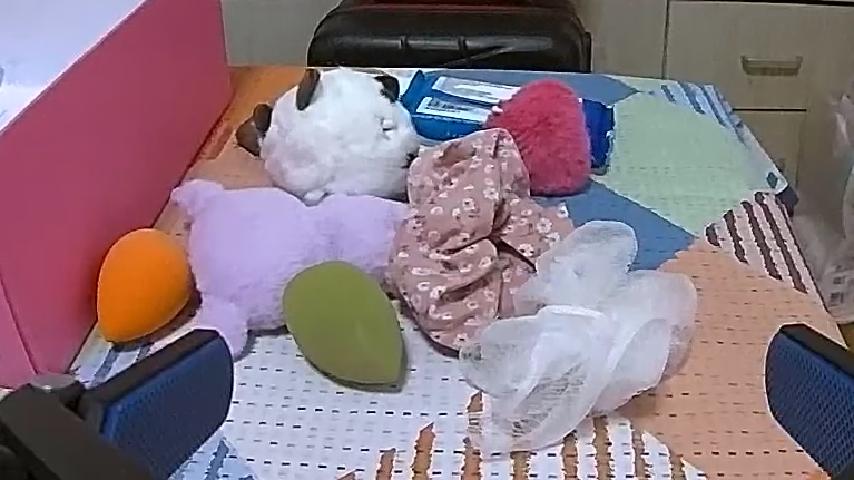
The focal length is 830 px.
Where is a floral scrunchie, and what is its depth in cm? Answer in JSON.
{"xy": [472, 252], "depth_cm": 33.5}
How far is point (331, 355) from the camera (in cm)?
31.0
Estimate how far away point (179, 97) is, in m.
0.448
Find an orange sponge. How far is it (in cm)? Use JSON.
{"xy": [140, 285], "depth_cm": 32.6}
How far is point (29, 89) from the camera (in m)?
0.544
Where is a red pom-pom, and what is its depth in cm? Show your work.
Position in the image: (547, 137)
Edge pixels: (516, 89), (586, 186)
Apparent size = sqrt((586 - 516)^2 + (186 - 89)^2) = 120 px
True size ≈ 6.2 cm
Depth = focal length * true size / apparent size = 830 * 6.2 / 120 = 42.9 cm
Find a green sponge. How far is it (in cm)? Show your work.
Position in the image: (346, 326)
Edge pixels: (310, 268), (383, 390)
Apparent size = sqrt((383 - 310)^2 + (390 - 268)^2) = 142 px
True size ≈ 5.6 cm
Depth = focal length * true size / apparent size = 830 * 5.6 / 142 = 32.7 cm
